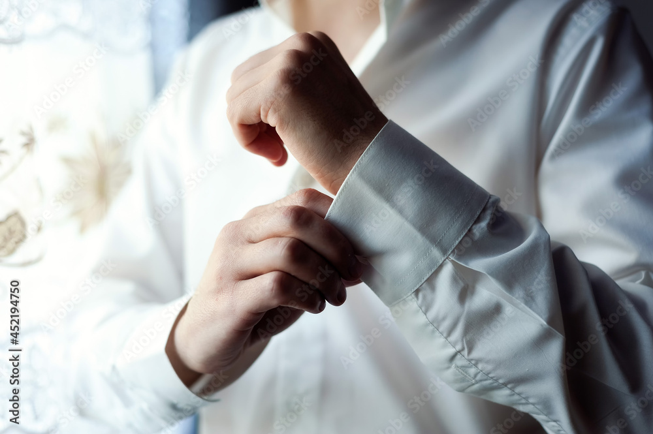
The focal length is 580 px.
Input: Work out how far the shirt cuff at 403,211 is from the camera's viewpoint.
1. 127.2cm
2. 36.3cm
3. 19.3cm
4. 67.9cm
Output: 2
